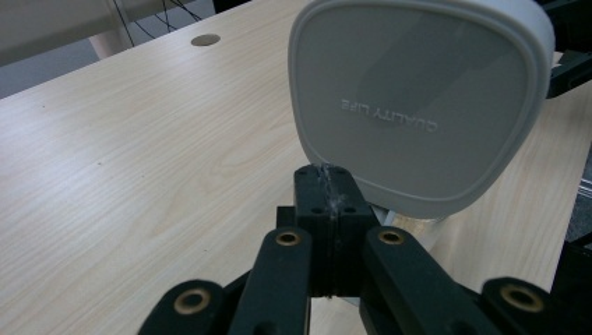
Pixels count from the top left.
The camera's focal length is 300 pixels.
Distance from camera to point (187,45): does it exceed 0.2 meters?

yes

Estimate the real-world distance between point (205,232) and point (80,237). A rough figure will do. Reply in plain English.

About 0.10 meters apart.

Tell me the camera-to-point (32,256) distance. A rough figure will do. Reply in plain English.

About 0.22 meters from the camera.

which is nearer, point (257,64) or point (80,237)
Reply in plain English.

That's point (80,237).

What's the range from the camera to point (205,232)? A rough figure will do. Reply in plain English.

Point (205,232) sits about 0.23 meters away.

